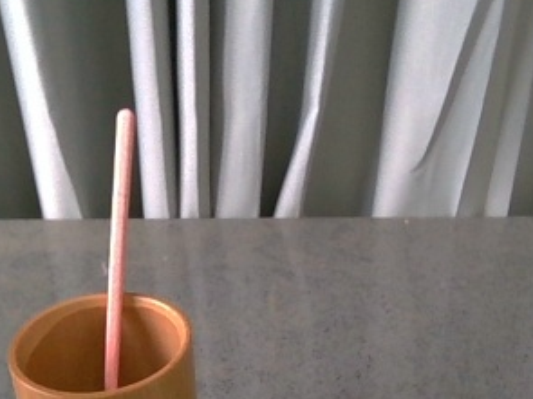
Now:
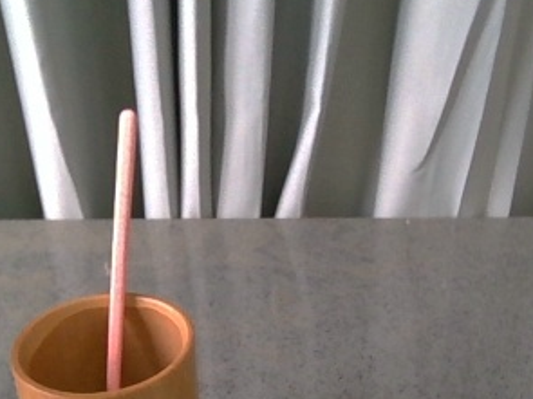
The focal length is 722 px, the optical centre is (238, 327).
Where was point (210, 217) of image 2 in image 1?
[209, 217]
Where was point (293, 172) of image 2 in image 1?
[292, 171]
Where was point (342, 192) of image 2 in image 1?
[341, 191]
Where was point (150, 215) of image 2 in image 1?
[149, 215]
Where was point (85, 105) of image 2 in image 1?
[84, 105]
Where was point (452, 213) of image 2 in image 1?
[451, 213]
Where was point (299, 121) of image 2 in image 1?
[297, 121]
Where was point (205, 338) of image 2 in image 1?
[203, 338]
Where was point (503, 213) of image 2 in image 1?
[501, 213]
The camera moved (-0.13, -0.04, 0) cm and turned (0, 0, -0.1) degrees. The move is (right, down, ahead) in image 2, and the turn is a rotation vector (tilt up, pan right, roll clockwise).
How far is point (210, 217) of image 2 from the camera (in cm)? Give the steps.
In image 1: (209, 217)
Lens distortion: small
Corrected for the turn = (209, 217) rotated by (0, 0, 0.1) degrees = (209, 217)
Shift in x = 209 - 210 = -1 px, too small to triangulate
Depth by eye: about 71.6 cm
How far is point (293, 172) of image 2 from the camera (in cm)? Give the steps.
In image 1: (292, 171)
Lens distortion: small
Corrected for the turn = (292, 171) rotated by (0, 0, 0.1) degrees = (292, 171)
Shift in x = 292 - 293 = -1 px, too small to triangulate
Depth by eye: about 67.9 cm
